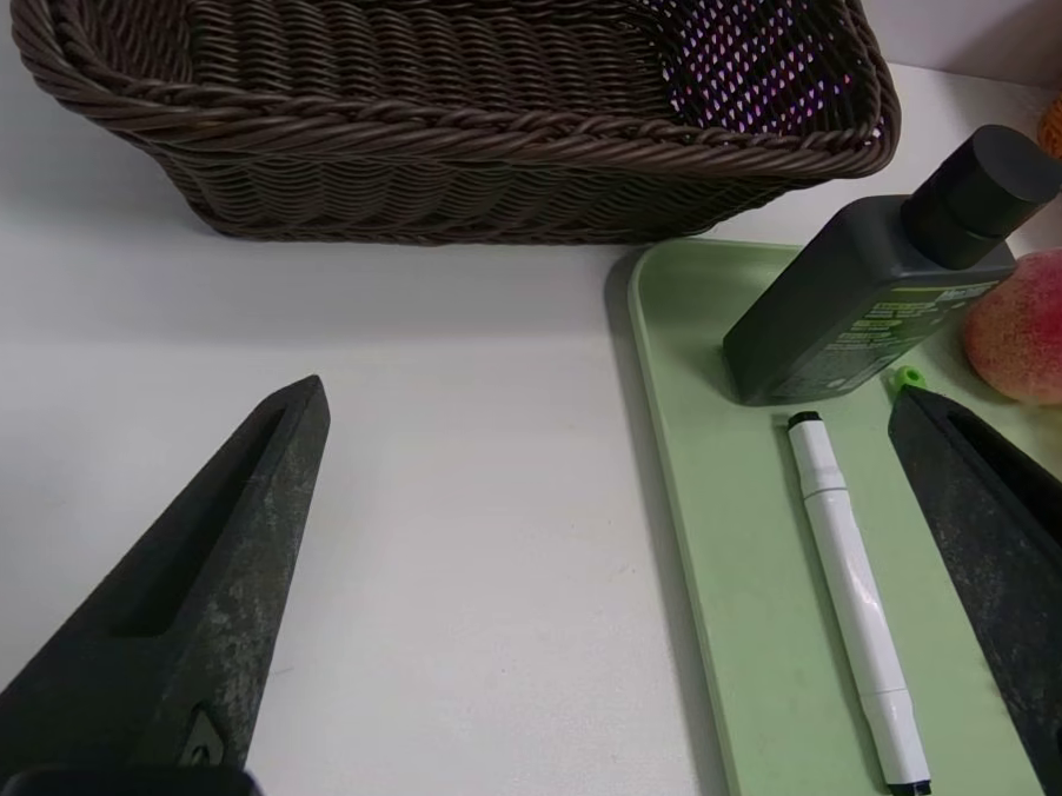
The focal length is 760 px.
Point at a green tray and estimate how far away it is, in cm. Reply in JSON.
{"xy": [797, 743], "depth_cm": 27.9}
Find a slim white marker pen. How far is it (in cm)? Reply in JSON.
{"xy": [823, 486], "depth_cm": 31.5}
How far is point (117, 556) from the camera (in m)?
0.247
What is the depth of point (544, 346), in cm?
32.5
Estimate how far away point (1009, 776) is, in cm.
29.7
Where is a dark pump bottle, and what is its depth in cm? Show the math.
Position in the image: (907, 257)
Endpoints: (736, 385), (1044, 152)
Apparent size = √((1044 - 736)² + (385 - 152)²) = 386 px
True size ≈ 13.8 cm
Depth = focal length · true size / apparent size = 760 · 13.8 / 386 = 27.2 cm
